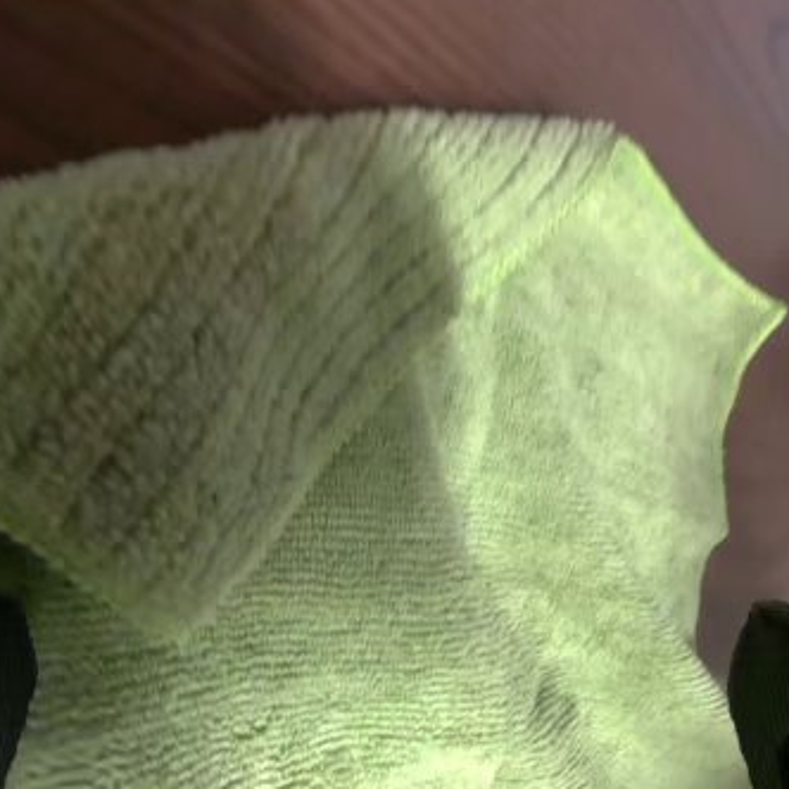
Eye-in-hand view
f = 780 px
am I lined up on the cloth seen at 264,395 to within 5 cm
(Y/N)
Y
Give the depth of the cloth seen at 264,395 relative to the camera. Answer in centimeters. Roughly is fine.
12 cm
